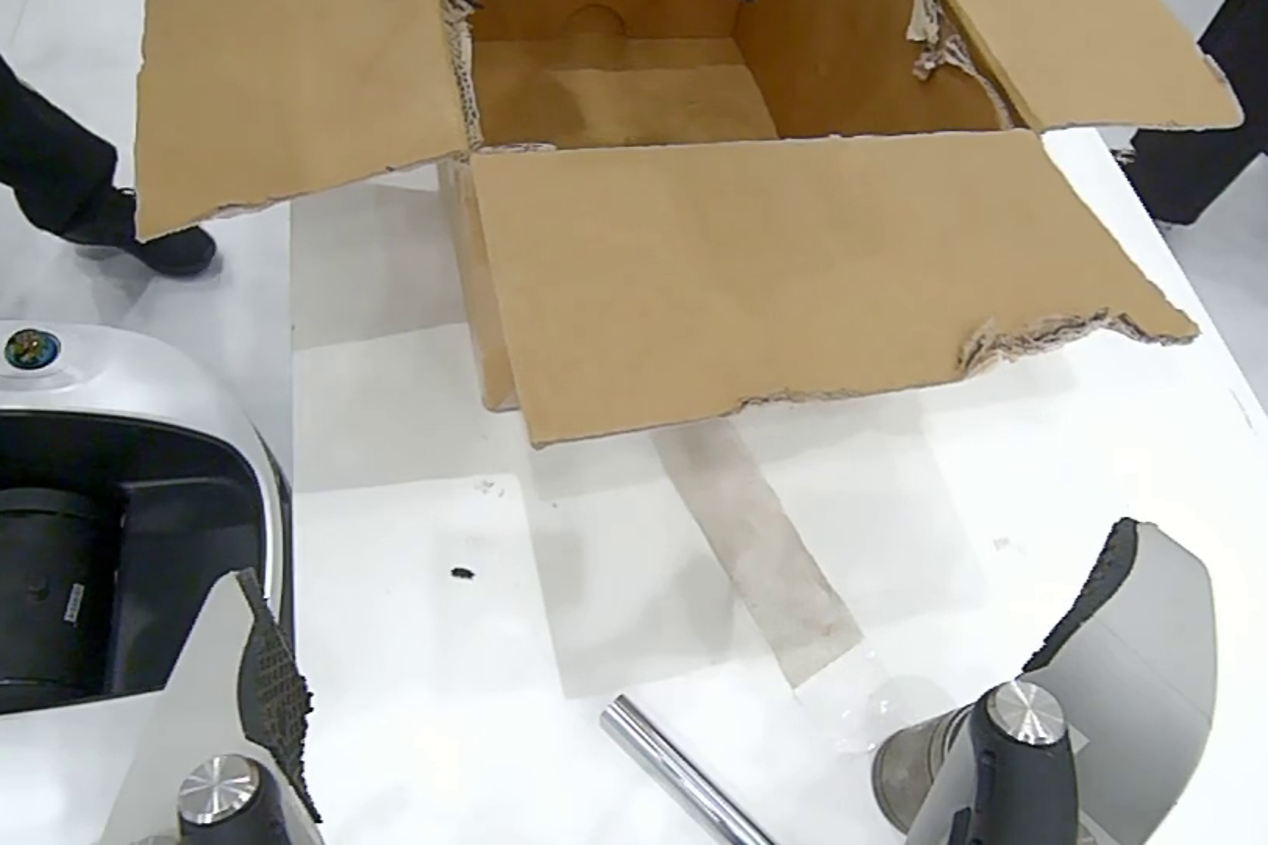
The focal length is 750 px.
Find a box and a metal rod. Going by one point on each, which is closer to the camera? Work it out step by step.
Box: at (705, 199), depth ≈ 24.8 cm
Metal rod: at (634, 731), depth ≈ 32.9 cm
Comparison: 24.8 < 32.9
Closer to the camera: box
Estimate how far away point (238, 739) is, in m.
0.089
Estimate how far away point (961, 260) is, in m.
0.250
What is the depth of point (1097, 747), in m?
0.084
